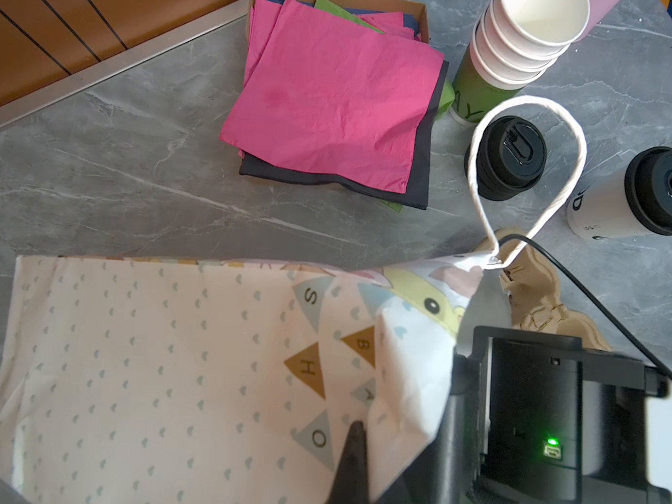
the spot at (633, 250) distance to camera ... 417 mm
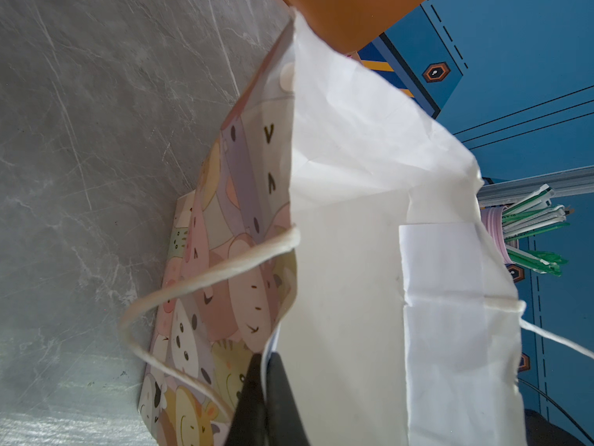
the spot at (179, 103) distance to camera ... 304 mm
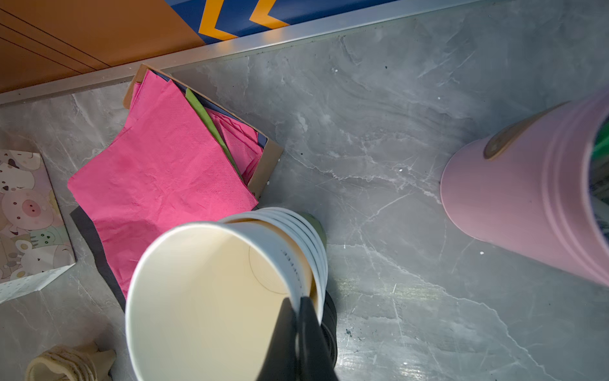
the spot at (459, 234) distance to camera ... 248 mm
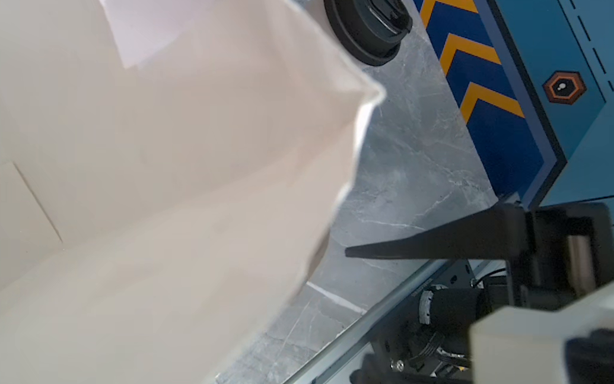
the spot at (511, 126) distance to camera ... 707 mm
